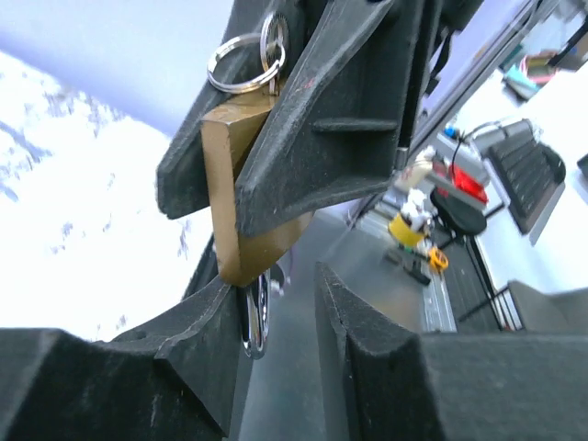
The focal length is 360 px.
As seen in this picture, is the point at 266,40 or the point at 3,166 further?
the point at 3,166

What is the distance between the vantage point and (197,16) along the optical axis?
2.167 feet

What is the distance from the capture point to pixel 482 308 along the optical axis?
7.731 feet

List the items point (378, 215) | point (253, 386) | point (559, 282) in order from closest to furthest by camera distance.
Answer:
point (253, 386), point (378, 215), point (559, 282)

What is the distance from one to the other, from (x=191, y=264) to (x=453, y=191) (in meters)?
1.081

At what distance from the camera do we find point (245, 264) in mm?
106

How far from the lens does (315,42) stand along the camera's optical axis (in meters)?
0.100

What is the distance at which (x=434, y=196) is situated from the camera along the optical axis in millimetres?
1748

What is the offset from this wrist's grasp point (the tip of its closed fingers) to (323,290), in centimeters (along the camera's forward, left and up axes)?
(-4.1, -1.5, -0.1)

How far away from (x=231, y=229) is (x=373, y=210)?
3.060 feet

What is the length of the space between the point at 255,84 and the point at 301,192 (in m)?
0.036

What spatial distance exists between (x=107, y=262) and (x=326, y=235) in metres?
0.462

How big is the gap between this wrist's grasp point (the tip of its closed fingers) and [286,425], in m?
0.454

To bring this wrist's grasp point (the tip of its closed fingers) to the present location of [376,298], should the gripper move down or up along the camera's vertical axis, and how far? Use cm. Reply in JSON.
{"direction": "down", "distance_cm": 13.9}

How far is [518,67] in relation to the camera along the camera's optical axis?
3.055m

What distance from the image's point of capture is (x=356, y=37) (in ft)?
0.325

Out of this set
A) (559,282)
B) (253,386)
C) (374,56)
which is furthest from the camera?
(559,282)

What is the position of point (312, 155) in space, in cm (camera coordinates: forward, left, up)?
(10.1, -0.5, 1.9)

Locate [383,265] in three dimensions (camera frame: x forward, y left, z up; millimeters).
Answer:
(860, -208, -98)

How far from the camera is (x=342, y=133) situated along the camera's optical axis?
0.117 m

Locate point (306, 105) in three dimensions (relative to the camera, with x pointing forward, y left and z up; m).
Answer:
(0.089, -0.002, 0.030)

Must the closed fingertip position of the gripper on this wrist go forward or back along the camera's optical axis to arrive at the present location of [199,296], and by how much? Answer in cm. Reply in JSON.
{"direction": "back", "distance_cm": 4.6}

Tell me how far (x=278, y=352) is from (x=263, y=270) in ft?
1.658

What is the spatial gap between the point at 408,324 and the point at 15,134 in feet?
2.716

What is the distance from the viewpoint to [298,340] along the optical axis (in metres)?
0.617

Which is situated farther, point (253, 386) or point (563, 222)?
point (563, 222)
